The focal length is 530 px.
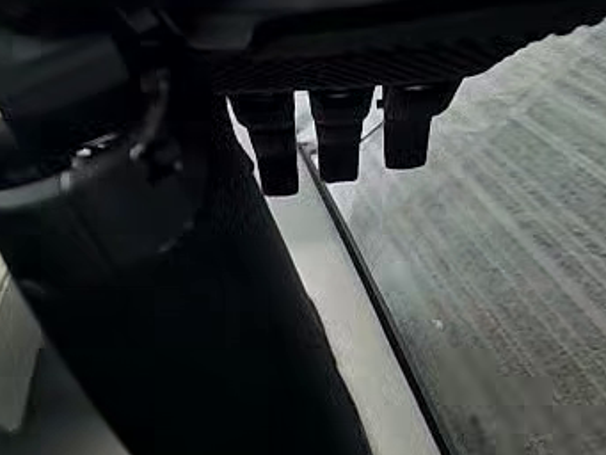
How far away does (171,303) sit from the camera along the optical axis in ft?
0.234

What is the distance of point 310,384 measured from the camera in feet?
0.302

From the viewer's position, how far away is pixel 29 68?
4.9 centimetres

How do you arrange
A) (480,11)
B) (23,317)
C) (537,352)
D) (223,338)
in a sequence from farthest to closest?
1. (537,352)
2. (23,317)
3. (223,338)
4. (480,11)

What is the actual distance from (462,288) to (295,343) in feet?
1.868

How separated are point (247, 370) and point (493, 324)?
54.1 centimetres

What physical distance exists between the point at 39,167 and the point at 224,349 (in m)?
0.037

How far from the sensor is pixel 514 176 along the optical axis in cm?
64.8

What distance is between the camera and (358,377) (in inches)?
5.85

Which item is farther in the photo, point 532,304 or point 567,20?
point 532,304

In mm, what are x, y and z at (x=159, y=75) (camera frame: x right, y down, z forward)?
(-15, -16, 55)

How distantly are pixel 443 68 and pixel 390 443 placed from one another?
10.7cm

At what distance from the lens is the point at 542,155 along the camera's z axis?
633 mm

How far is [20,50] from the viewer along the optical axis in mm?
49

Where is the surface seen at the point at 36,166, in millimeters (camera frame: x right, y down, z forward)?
(-31, -7, 59)

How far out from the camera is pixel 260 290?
0.255 feet

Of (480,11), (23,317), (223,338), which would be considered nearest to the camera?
(480,11)

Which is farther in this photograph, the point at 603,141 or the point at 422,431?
the point at 603,141

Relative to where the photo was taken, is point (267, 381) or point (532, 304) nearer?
point (267, 381)

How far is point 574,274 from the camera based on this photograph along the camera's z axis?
540 mm

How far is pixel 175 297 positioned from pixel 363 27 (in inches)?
1.67

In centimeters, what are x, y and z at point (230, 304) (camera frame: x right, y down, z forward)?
(-1.1, 1.1, 7.5)
